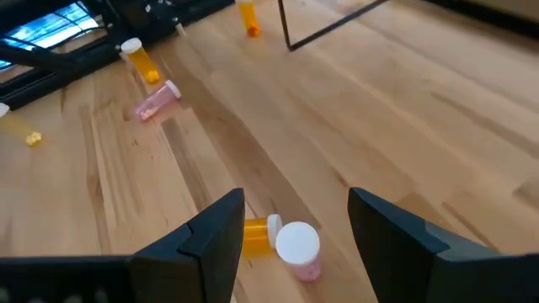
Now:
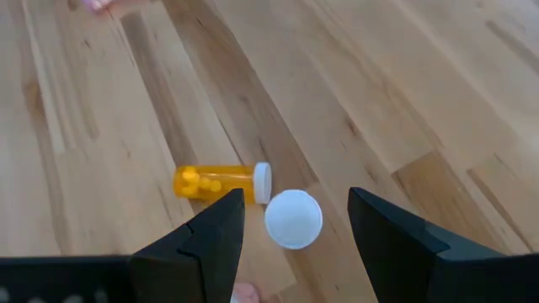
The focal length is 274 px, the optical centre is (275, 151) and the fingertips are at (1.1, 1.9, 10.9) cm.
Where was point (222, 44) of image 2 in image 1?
[237, 132]
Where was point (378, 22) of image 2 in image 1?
[353, 103]
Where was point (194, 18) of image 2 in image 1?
[216, 117]
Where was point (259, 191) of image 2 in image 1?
[272, 237]
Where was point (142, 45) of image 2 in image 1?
[177, 139]
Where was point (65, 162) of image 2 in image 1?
[115, 235]
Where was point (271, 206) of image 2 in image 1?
[279, 239]
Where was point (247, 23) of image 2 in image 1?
[255, 115]
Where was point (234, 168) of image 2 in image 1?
[251, 221]
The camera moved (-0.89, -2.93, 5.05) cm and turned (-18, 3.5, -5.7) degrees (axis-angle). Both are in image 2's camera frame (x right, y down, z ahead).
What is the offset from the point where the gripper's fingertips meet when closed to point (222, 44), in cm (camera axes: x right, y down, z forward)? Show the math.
Match in image 1: (237, 132)
Lens distortion: small
Without the rotation = (237, 132) rotated by (18, -3.5, 5.7) degrees = (223, 35)
Shift in y = 35 − 44 = -9 px, too small to triangulate
Depth by eye ≈ 23.8 cm
Right of the camera = (x − centre x) × depth / focal length = (222 − 275) × 23.8 / 274 = -4.6 cm
Down from the camera = (y − centre y) × depth / focal length = (44 − 151) × 23.8 / 274 = -9.3 cm
Offset = (right, down, depth) − fingertips = (-4.6, -9.3, 23.8) − (1.1, 1.9, 10.9) = (-5.7, -11.2, 12.9) cm
Would the fingertips close on that exact spot? no
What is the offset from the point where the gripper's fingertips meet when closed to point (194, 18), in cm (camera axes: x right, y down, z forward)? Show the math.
Match in image 1: (216, 117)
Lens distortion: small
Without the rotation = (216, 117) rotated by (18, -3.5, 5.7) degrees = (200, 14)
Shift in x = 200 − 194 = 6 px, too small to triangulate
Depth by eye ≈ 25.1 cm
Right of the camera = (x − centre x) × depth / focal length = (194 − 275) × 25.1 / 274 = -7.4 cm
Down from the camera = (y − centre y) × depth / focal length = (18 − 151) × 25.1 / 274 = -12.2 cm
Offset = (right, down, depth) − fingertips = (-7.4, -12.2, 25.1) − (1.1, 1.9, 10.9) = (-8.5, -14.1, 14.2) cm
Would the fingertips close on that exact spot? no
